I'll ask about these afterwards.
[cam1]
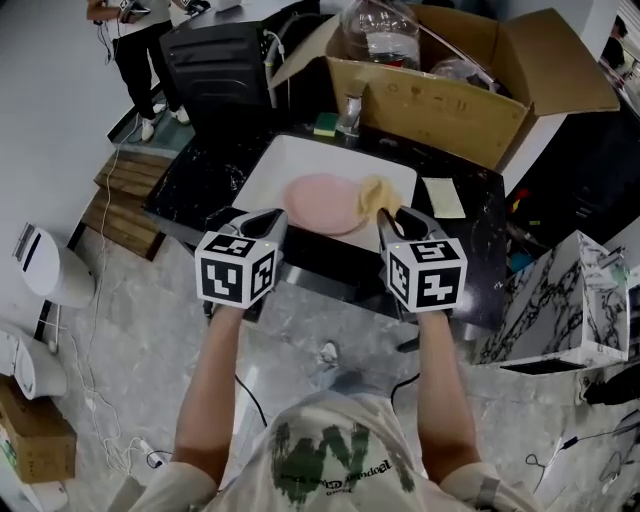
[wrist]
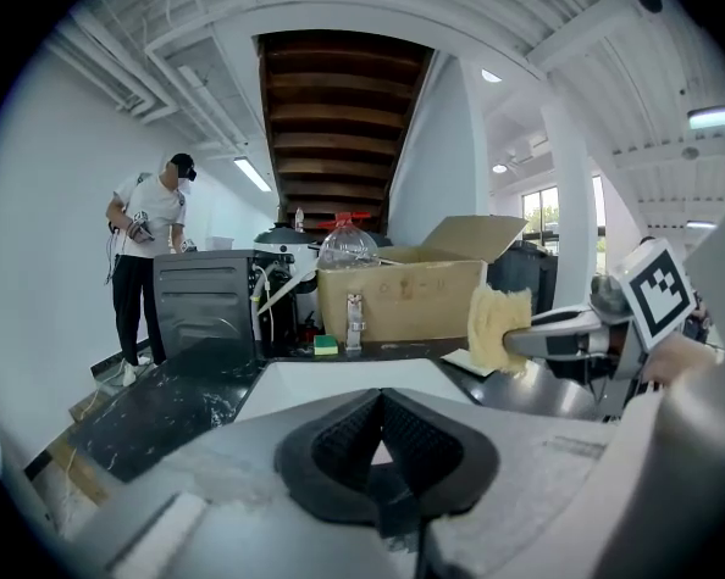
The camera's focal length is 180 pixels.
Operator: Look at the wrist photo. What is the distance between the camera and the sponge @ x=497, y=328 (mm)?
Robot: 168 mm.
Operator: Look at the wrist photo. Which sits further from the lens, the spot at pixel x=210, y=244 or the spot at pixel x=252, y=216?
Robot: The spot at pixel x=252, y=216.
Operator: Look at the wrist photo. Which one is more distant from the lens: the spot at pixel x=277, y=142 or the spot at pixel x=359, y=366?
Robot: The spot at pixel x=277, y=142.
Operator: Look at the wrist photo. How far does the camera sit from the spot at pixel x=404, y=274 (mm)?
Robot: 528 mm.
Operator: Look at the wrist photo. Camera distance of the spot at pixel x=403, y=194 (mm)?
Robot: 1790 mm.
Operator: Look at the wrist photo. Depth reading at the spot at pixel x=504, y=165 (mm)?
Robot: 3480 mm.
